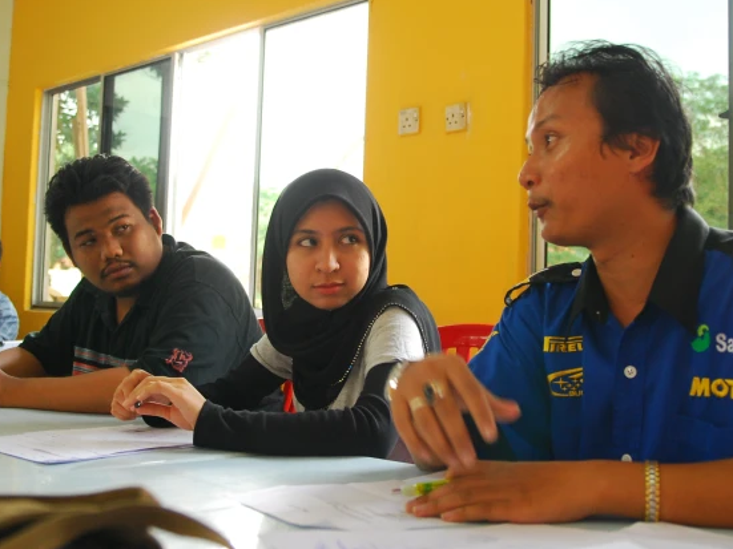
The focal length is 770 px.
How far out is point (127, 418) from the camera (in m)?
1.42

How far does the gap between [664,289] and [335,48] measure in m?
3.10

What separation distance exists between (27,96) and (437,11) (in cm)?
389

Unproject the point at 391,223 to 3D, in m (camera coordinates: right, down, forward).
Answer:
(0.11, -0.23, 3.42)

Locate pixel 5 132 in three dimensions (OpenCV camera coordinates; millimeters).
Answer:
(-2824, -1116, 6030)

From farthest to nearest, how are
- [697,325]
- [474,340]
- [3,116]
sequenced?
[3,116] → [474,340] → [697,325]

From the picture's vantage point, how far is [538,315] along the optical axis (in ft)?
4.22

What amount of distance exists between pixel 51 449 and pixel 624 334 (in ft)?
2.92

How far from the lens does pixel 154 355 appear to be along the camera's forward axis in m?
1.65

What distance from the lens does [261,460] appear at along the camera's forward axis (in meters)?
1.17

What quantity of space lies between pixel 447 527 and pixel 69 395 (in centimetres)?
114

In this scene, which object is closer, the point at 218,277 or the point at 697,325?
the point at 697,325

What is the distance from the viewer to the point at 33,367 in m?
2.19

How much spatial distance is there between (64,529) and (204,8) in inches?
173

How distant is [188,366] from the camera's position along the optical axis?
169cm

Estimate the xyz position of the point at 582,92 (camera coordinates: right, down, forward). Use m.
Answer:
(0.35, -0.30, 1.25)

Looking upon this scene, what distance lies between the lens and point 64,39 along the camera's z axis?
5533 mm

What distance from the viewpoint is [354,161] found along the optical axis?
382 cm

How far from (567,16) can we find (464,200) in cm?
82

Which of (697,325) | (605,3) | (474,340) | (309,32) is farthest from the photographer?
(309,32)

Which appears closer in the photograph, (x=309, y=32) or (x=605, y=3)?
(x=605, y=3)

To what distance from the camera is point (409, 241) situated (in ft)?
11.0

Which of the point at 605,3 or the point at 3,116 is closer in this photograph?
the point at 605,3
